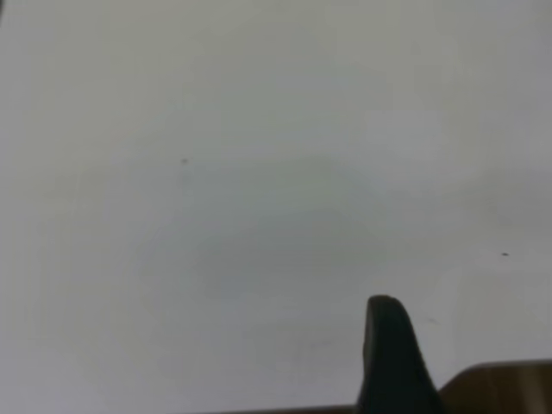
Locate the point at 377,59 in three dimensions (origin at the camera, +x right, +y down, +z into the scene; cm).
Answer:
(9.7, -15.6, 53.9)

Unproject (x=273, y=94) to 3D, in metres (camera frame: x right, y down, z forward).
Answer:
(-0.008, -0.118, 0.525)

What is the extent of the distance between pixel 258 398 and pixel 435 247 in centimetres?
18.9

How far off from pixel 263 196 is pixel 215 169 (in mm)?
54

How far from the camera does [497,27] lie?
552 millimetres

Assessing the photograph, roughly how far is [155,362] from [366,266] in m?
0.18

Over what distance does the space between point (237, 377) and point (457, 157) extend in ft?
0.90

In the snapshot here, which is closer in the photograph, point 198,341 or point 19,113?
point 198,341

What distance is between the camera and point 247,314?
1.396ft

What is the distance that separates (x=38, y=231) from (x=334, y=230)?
0.847 ft

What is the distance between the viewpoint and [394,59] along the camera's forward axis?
53.8 cm

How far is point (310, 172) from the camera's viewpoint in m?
0.48

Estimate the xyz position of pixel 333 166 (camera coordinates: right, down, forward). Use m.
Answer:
(0.047, -0.043, 0.484)

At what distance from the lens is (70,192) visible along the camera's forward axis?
0.48 metres

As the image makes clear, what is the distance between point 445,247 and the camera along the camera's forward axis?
44.5cm

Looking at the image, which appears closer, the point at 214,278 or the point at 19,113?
the point at 214,278

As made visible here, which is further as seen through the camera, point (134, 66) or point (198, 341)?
point (134, 66)

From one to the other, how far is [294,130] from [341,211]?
0.10 metres

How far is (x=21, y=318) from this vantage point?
1.412 ft

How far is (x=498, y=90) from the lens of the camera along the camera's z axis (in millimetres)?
514

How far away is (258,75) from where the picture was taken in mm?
537
